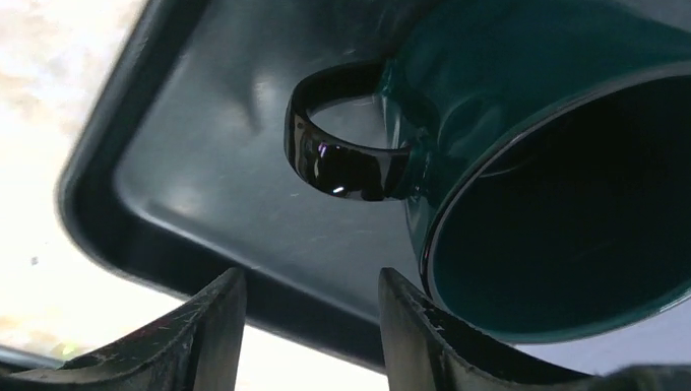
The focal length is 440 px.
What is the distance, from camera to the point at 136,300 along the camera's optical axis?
232 mm

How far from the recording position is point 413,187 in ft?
0.400

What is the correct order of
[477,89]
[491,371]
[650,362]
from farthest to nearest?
[650,362], [477,89], [491,371]

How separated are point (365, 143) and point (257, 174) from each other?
0.047m

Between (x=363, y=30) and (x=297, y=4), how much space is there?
0.024 metres

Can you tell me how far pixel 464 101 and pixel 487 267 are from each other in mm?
62

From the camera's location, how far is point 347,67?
0.160m

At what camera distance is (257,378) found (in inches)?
11.56

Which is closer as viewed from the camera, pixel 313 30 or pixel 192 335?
pixel 192 335

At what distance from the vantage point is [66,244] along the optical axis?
0.202 m

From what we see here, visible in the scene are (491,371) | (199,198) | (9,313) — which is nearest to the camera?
(491,371)

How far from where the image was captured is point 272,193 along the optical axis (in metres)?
0.195

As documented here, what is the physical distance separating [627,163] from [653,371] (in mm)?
137

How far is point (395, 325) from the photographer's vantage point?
111mm

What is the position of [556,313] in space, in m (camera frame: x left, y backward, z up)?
(-0.068, -0.143, -0.038)

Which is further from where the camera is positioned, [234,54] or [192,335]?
[234,54]

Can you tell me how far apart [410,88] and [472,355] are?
0.290 feet

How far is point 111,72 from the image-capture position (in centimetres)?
15.5

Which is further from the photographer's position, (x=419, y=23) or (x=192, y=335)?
(x=419, y=23)

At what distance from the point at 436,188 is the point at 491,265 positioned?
0.054 meters

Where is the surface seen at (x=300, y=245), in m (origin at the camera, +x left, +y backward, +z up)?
(0.023, -0.217, -0.025)

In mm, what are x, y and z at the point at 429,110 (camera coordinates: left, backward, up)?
(-23, -125, 24)

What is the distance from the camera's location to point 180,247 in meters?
0.201
